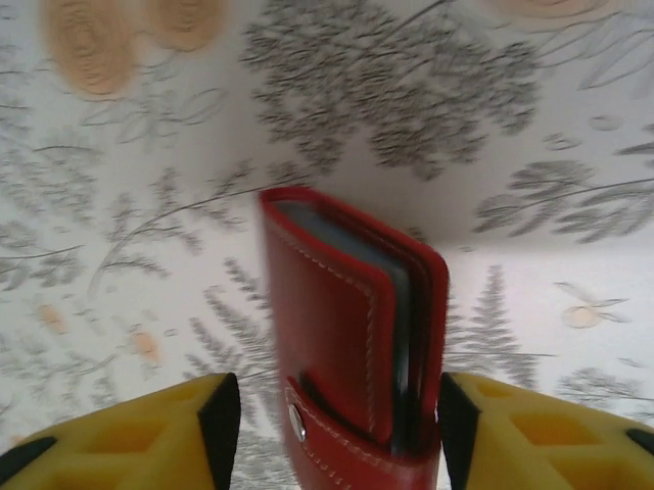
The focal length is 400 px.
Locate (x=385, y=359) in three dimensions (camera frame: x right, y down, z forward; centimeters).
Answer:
(1.4, 3.0, 10.4)

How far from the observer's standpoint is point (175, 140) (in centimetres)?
14.2

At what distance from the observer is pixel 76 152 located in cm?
15.8

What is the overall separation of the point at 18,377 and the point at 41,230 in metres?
0.113

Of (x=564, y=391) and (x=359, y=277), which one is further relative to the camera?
(x=564, y=391)

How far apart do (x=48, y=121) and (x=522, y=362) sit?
19.9 centimetres

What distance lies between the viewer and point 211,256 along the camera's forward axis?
0.514 ft

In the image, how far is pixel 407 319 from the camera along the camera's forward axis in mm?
104

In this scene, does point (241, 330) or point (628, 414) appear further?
point (241, 330)

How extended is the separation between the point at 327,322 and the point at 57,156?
134 mm

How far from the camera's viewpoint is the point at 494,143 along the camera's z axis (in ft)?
0.366

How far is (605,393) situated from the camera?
129mm

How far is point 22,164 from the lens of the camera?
16.9cm

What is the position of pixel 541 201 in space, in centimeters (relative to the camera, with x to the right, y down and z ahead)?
(6.0, -1.3, 11.4)

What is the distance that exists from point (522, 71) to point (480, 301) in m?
0.069

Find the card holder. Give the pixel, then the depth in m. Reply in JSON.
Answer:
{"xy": [347, 337], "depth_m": 0.109}

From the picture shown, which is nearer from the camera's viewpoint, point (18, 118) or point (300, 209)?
point (300, 209)

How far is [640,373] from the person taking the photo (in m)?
0.123
